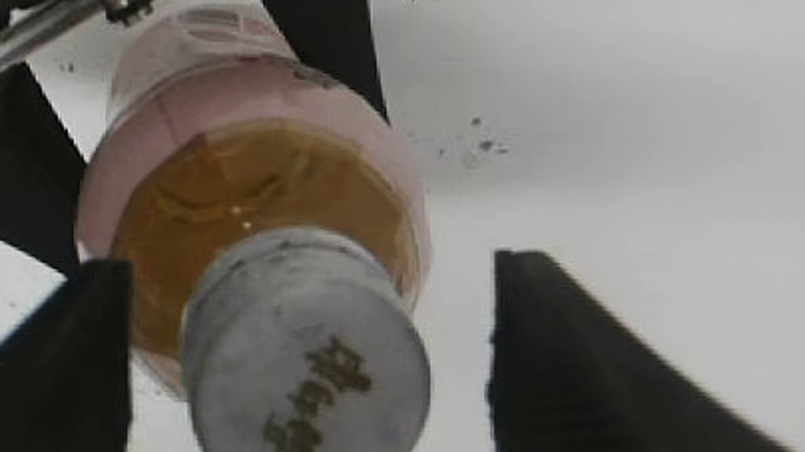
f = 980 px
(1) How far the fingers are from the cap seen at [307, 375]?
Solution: My estimate: 0.015 metres.
